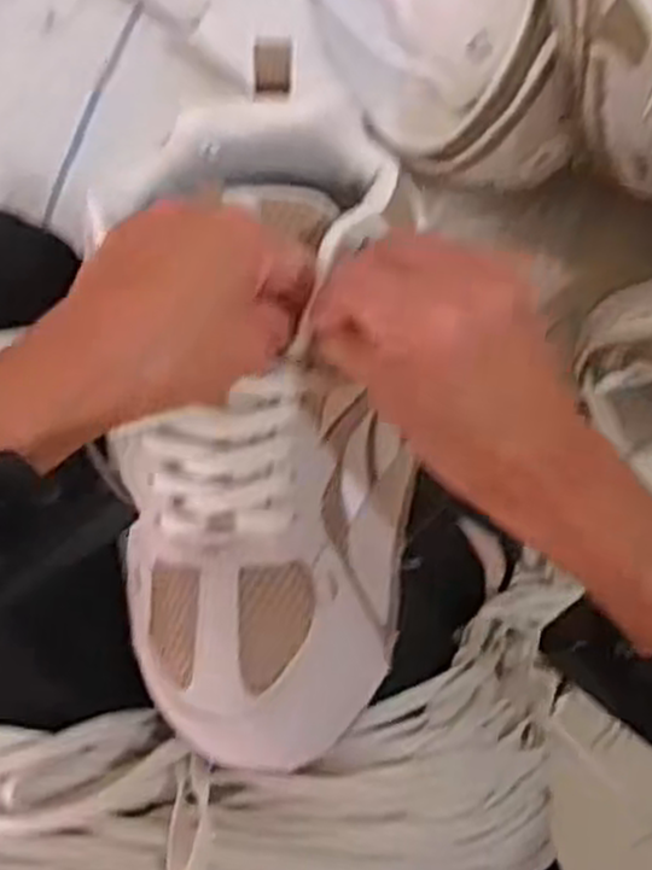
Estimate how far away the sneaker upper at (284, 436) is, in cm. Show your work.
Edges: (237, 102), (276, 771)
Actual span ≈ 27.1 cm
Apparent span = √((276 − 237)² + (771 − 102)²) = 670 px
Focal length ≈ 960 px
Distance = focal length × actual span / apparent span = 960 × 27.1 / 670 = 38.8 cm
